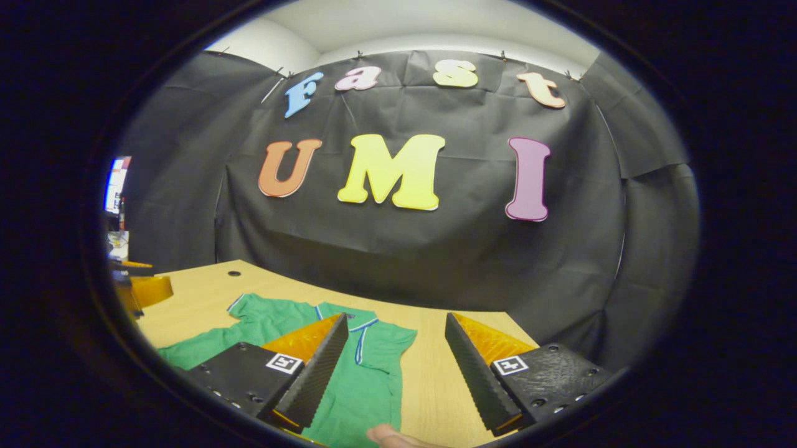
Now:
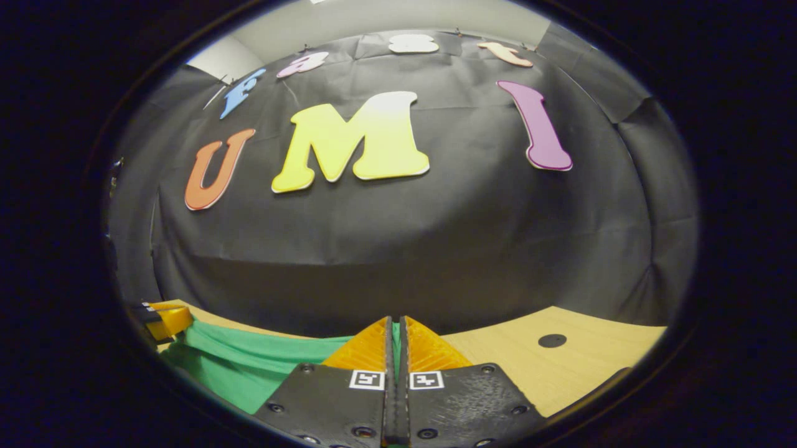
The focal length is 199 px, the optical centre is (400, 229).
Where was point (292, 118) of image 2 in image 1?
[352, 141]
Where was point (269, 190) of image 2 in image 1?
[335, 197]
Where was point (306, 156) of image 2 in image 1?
[363, 180]
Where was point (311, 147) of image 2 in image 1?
[366, 173]
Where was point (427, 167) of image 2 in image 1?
[436, 206]
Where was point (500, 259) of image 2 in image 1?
[466, 269]
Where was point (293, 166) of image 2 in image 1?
[353, 185]
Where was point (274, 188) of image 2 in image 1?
[339, 197]
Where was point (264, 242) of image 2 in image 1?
[329, 231]
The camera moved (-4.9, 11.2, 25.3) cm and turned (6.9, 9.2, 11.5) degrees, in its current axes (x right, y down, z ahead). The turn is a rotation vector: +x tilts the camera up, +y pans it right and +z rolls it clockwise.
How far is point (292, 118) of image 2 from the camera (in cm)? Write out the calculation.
Same point in image 1: (352, 141)
Lens distortion: too large to triangulate
Depth by eye: about 40.1 cm
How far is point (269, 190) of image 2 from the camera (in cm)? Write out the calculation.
Same point in image 1: (335, 197)
Lens distortion: too large to triangulate
Depth by eye: about 36.1 cm
